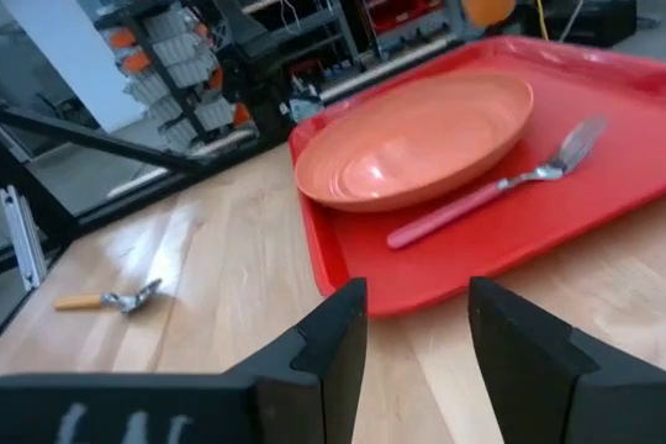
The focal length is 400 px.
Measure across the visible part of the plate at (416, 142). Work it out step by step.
Real size ≈ 23.5 cm
Opposite edges: (305, 194), (530, 90)
Size in pixels = √((530 - 305)² + (194 - 90)²) = 248 px
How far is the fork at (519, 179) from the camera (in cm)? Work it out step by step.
Real size ≈ 18.3 cm
Opposite edges: (412, 242), (603, 131)
Size in pixels = √((603 - 412)² + (242 - 131)²) = 221 px
Depth = focal length · real size / size in pixels = 400 · 18.3 / 221 = 33.1 cm
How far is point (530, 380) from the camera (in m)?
0.071
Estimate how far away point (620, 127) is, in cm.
33.3
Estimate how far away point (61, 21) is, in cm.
412.9
